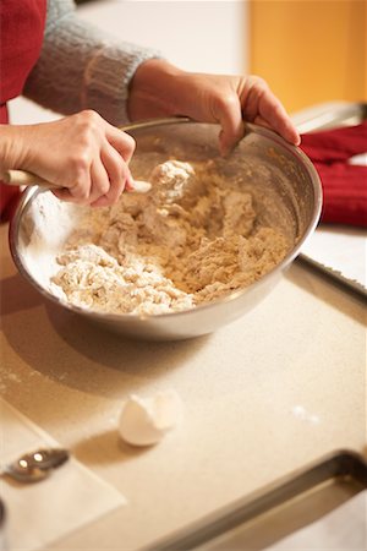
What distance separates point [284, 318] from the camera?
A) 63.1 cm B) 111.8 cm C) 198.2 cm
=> B
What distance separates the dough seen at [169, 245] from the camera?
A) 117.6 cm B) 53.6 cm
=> A
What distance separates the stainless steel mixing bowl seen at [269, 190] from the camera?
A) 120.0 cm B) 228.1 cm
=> A
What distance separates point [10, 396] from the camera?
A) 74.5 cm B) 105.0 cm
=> B
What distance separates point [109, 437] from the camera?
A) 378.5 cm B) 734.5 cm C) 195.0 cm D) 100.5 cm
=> D
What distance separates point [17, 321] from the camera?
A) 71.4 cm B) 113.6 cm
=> B
